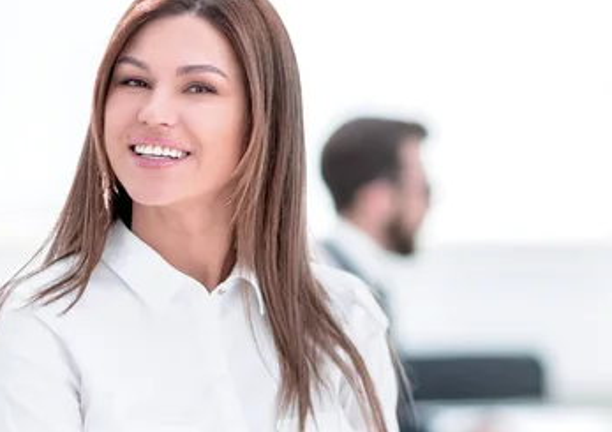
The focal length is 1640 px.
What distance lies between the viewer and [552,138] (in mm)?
6337

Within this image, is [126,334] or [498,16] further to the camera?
[498,16]

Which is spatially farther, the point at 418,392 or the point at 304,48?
the point at 304,48

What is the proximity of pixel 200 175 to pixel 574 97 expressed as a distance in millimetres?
4813

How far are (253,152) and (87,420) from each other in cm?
32

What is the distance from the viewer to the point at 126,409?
1.69m

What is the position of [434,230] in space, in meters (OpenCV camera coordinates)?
(0.50, 0.05, 6.30)

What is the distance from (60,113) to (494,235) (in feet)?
5.62

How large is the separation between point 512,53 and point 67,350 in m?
4.76

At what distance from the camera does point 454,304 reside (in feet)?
20.7

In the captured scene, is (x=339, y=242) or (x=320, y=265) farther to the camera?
(x=339, y=242)

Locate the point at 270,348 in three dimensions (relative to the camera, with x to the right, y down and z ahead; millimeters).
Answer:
(-38, 143, 1771)

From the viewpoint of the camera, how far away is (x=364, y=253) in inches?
140

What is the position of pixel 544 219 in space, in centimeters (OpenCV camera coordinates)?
(93, 1, 638)

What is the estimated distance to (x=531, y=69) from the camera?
6.28 metres

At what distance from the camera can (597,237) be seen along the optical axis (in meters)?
6.33

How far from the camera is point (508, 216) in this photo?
6.36 meters

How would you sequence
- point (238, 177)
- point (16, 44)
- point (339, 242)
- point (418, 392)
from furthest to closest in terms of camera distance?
point (16, 44)
point (418, 392)
point (339, 242)
point (238, 177)

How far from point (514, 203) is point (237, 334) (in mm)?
4672

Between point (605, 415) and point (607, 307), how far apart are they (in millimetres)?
2578

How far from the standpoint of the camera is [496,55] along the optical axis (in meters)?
6.25

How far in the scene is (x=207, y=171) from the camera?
166 centimetres

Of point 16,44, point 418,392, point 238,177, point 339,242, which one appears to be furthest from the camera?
point 16,44
